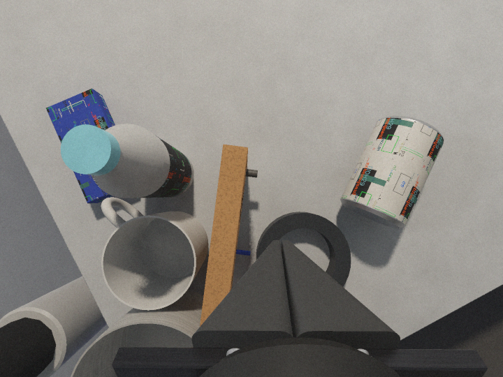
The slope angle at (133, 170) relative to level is 66°.
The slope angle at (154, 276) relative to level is 88°.
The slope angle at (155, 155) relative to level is 66°.
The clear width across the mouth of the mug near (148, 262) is 0.084 metres.
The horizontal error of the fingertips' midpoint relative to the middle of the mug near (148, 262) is 0.113 metres.
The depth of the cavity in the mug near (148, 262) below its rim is 0.092 metres.
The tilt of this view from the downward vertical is 2°.
